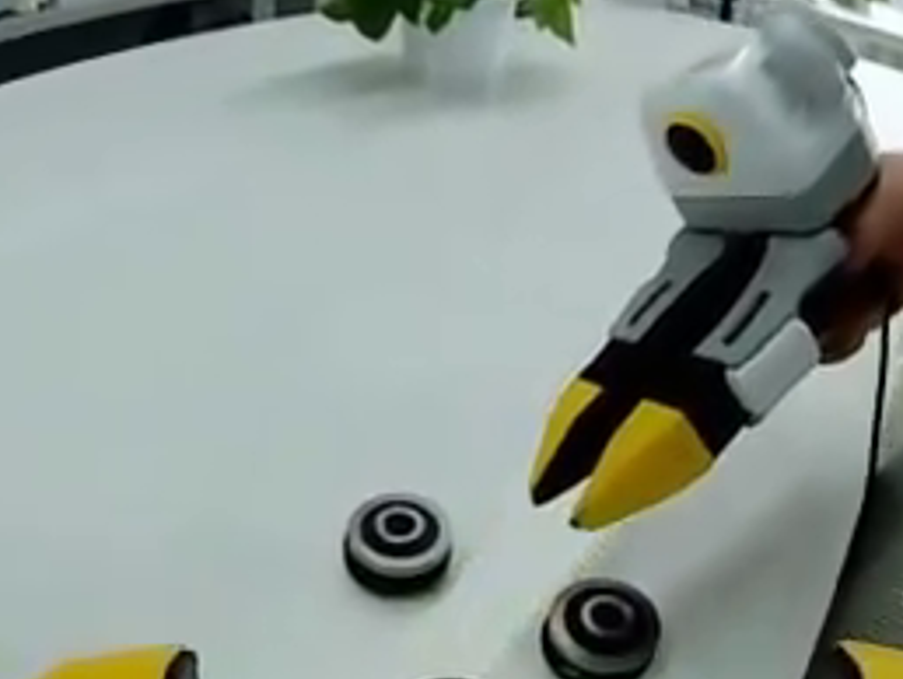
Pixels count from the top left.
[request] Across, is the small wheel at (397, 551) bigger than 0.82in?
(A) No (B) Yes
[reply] B
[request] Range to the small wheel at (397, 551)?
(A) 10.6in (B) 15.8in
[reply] A
